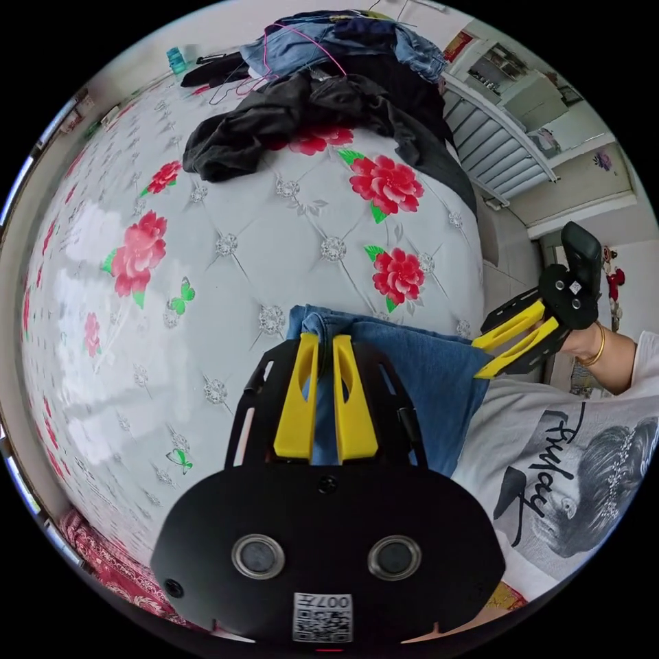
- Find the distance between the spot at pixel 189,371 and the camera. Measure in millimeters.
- Seen from the camera, the spot at pixel 189,371 lies at a depth of 220 mm.
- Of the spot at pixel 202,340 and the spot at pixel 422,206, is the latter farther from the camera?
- yes
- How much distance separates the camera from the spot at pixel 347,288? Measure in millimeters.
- The spot at pixel 347,288 is at a depth of 248 mm.
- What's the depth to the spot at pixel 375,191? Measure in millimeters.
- The camera's distance to the spot at pixel 375,191 comes out to 256 mm.
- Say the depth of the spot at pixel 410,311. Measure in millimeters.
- Judging by eye, the spot at pixel 410,311 is 260 mm from the camera.
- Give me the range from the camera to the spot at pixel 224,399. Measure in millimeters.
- The depth of the spot at pixel 224,399 is 226 mm.
